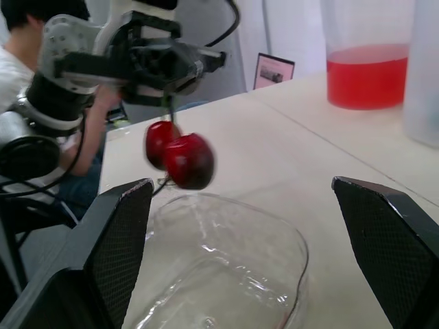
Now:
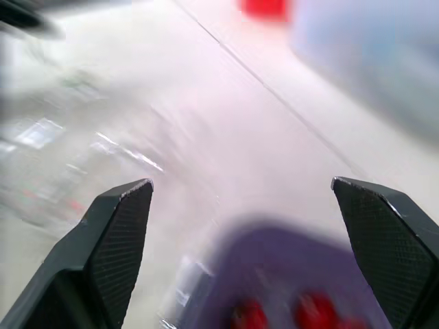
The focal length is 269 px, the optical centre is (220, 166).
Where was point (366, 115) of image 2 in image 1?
out of view
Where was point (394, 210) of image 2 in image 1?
on the gripper
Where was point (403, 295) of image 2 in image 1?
on the gripper
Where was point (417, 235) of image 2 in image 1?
on the gripper
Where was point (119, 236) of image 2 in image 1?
on the gripper
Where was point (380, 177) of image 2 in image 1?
out of view
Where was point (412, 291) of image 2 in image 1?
on the gripper
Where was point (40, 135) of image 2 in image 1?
hidden
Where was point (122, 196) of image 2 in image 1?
on the gripper
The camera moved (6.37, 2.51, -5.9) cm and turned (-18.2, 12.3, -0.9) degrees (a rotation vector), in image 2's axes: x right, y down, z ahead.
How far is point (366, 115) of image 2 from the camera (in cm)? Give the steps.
In image 1: out of view, so can't triangulate
Estimated depth ≈ 38.0 cm
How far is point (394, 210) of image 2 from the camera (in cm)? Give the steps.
In image 1: it moves with the camera, so can't triangulate
Estimated depth ≈ 6.8 cm
